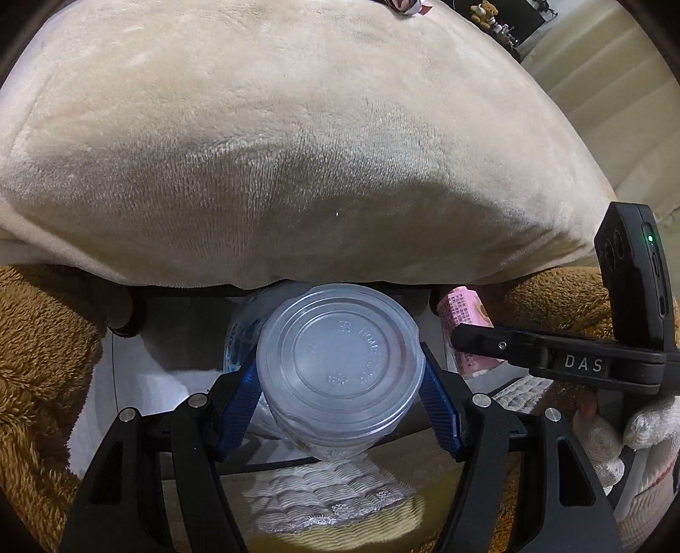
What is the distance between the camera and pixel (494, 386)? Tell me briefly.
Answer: 665 mm or so.
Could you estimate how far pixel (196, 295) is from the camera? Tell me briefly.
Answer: 464 mm.
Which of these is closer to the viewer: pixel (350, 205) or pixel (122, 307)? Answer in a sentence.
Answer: The nearer one is pixel (350, 205).
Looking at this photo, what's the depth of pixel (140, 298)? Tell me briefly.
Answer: Approximately 341 mm.
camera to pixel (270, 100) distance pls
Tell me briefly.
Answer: Depth: 85 mm.
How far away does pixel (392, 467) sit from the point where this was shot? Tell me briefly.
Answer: Maybe 320 mm.
